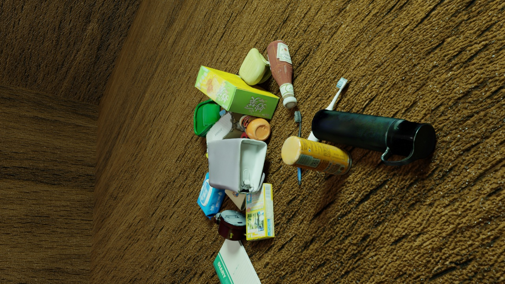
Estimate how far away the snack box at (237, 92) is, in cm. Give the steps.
Edges: (197, 75), (273, 115)
Physical span: about 24.5 cm
Span in pixels = sqrt((273 - 197)^2 + (115 - 75)^2) = 86 px
Focal length: about 360 px
Depth = focal length * physical span / span in pixels = 360 * 24.5 / 86 = 102.6 cm
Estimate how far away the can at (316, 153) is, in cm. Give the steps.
Edges: (281, 148), (350, 164)
Physical span: about 14.3 cm
Span in pixels = sqrt((350 - 281)^2 + (164 - 148)^2) = 71 px
Depth = focal length * physical span / span in pixels = 360 * 14.3 / 71 = 72.5 cm
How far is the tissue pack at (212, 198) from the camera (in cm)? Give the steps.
Edges: (207, 172), (210, 219)
Physical span: about 15.0 cm
Span in pixels = sqrt((210 - 207)^2 + (219 - 172)^2) = 47 px
Depth = focal length * physical span / span in pixels = 360 * 15.0 / 47 = 114.9 cm
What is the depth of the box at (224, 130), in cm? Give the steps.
Edges: (207, 131), (243, 131)
Physical span: about 11.4 cm
Span in pixels = 243 - 207 = 36 px
Depth = focal length * physical span / span in pixels = 360 * 11.4 / 36 = 114.0 cm
